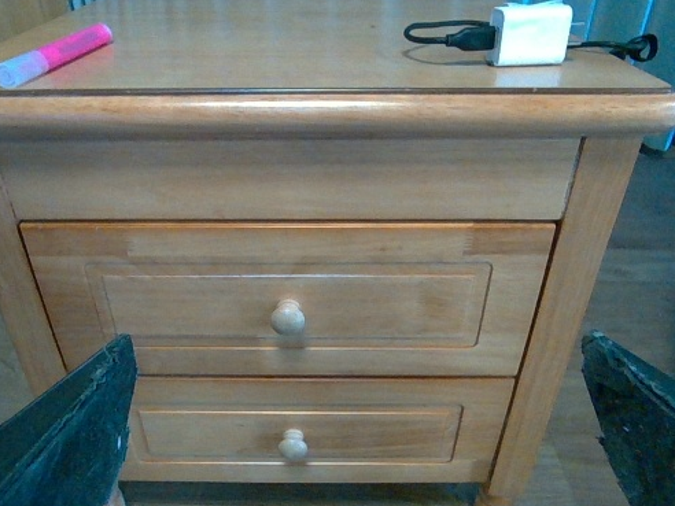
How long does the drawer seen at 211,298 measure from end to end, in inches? 14 inches
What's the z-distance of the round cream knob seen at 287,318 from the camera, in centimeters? 40 centimeters
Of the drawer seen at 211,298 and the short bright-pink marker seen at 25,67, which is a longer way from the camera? The drawer
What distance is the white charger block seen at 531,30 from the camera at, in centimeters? 35 centimeters
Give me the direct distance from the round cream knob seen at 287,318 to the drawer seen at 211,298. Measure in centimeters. 6 centimeters
